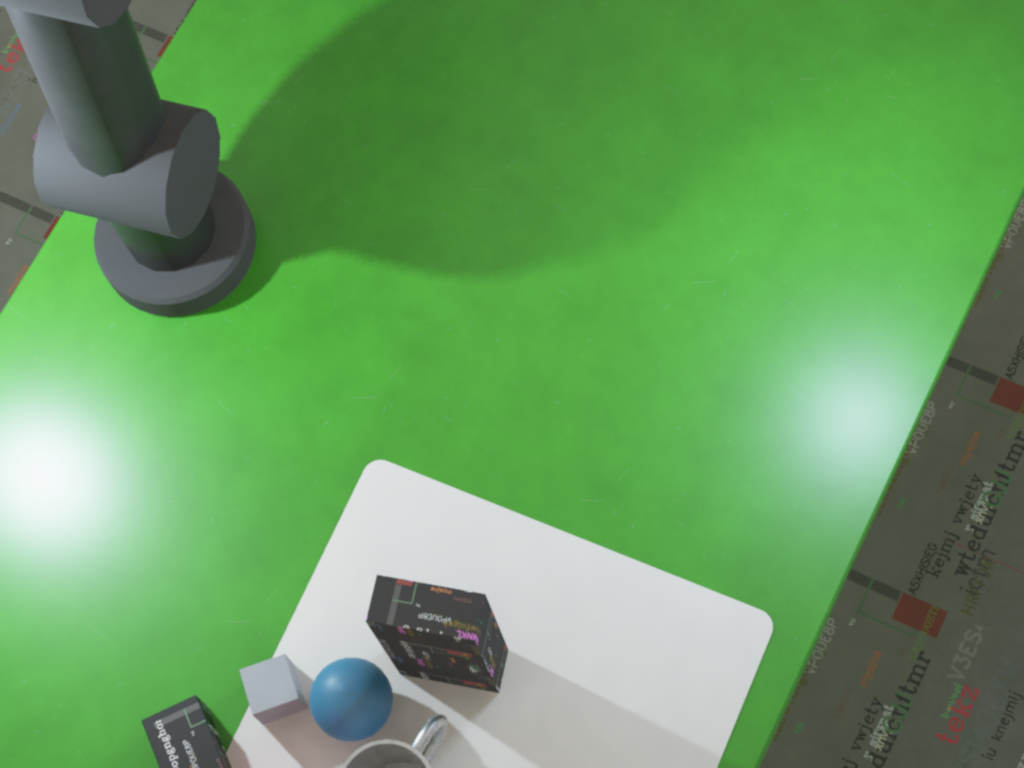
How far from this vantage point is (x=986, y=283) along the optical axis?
8.616ft

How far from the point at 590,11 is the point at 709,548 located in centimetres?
52.5

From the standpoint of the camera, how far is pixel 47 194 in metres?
1.628

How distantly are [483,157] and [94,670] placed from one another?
0.563m

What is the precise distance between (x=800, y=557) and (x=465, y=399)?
0.315 metres

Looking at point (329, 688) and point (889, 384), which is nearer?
point (329, 688)

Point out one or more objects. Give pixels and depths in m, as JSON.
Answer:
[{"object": "ball", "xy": [351, 699], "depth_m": 1.566}, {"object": "block", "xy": [273, 689], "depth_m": 1.603}]

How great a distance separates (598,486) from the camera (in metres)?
1.680

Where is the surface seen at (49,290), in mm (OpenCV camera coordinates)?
(-415, -84, 1798)

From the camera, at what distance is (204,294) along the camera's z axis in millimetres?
1748

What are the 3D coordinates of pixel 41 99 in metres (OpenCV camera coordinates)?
(-0.674, -0.407, 2.872)

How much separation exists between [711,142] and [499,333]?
0.259 meters

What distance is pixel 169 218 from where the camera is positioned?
63.27 inches

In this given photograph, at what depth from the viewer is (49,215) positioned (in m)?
2.801

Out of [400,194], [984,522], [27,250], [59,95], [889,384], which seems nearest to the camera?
[59,95]

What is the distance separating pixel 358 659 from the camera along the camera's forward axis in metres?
1.595

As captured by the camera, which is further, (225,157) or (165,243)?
(225,157)

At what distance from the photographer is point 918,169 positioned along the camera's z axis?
5.764 ft
